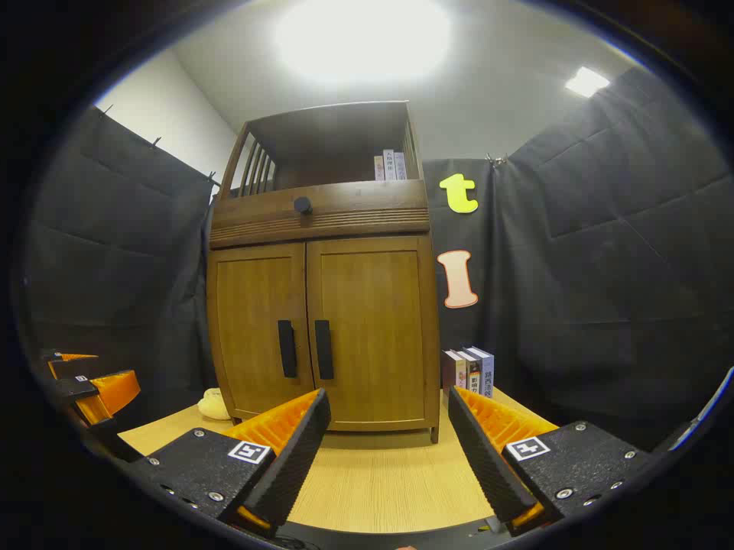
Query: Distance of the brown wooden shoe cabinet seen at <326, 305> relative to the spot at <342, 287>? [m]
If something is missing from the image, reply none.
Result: Roughly 0.062 m.
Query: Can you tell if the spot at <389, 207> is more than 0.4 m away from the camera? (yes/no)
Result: Yes.
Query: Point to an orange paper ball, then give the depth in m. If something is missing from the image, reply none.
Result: none
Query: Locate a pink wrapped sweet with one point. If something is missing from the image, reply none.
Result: none
